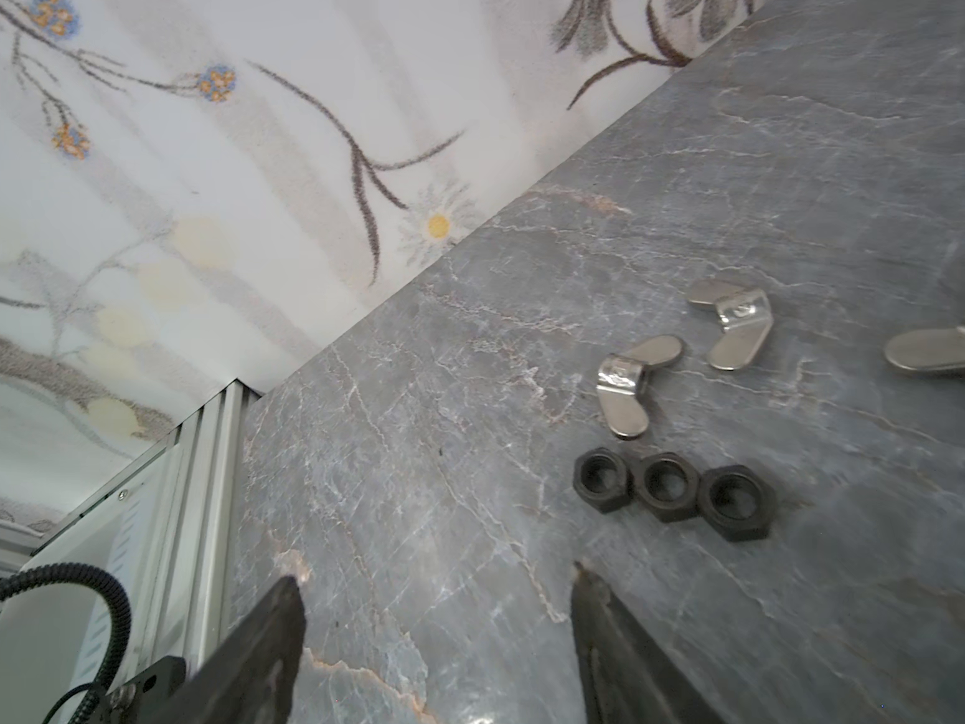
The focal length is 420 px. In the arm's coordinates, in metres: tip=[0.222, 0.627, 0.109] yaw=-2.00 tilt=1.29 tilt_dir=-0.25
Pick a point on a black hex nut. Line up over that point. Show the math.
Black hex nut: at (674, 507)
Going straight down, the gripper lands at: (564, 672)
Offset right in the picture: about 0.053 m
Offset up in the picture: about 0.038 m
Picture right, in the arm's axes = (cos(yaw), sin(yaw)) = (cos(-2.00), sin(-2.00)) = (-0.416, -0.909)
Picture up, in the arm's axes = (-sin(yaw), cos(yaw)) = (0.909, -0.416)
Move = offset right * picture right + offset up * picture up = 0.053 * (-0.416, -0.909) + 0.038 * (0.909, -0.416) = (0.012, -0.064) m
Target = tip + move = (0.222, 0.627) + (0.012, -0.064) = (0.234, 0.563) m
Distance to move = sqrt(0.012^2 + (-0.064)^2) = 0.065 m
Lined up before moving (within 0.02 m)? 0.065 >= 0.02, so no
